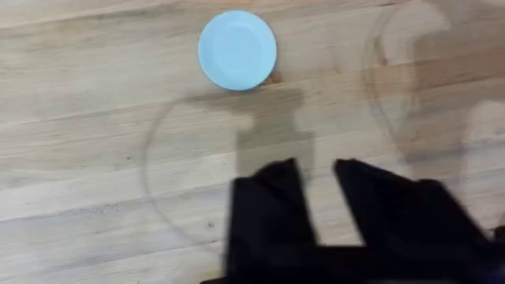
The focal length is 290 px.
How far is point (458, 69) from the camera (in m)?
0.450
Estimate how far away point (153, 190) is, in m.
0.442
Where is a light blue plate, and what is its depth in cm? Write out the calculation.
Pixel: (236, 50)
Edge pixels: (198, 50), (277, 50)
Span in pixels = 277 − 198 = 79 px
Actual span ≈ 11.6 cm
Distance = focal length × actual span / span in pixels = 290 × 11.6 / 79 = 42.6 cm
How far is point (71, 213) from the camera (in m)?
0.438
